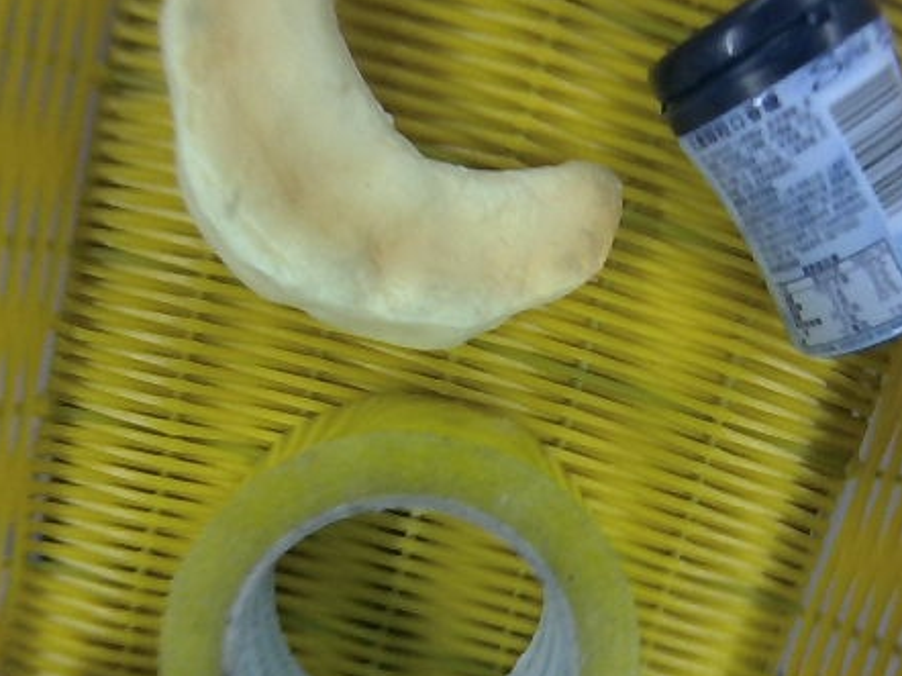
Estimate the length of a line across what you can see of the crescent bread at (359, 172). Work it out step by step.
True size ≈ 10.0 cm
Endpoints: (162, 17), (531, 308)
Apparent size = √((531 - 162)² + (308 - 17)²) = 470 px
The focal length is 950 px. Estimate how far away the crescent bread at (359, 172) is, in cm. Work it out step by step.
Distance from the camera = focal length · true size / apparent size = 950 · 10.0 / 470 = 20.2 cm
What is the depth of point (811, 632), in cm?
26.5
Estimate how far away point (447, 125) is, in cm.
23.5
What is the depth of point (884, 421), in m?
0.25
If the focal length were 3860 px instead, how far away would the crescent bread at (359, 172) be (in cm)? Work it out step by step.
Distance from the camera = focal length · true size / apparent size = 3860 · 10.0 / 470 = 82.1 cm
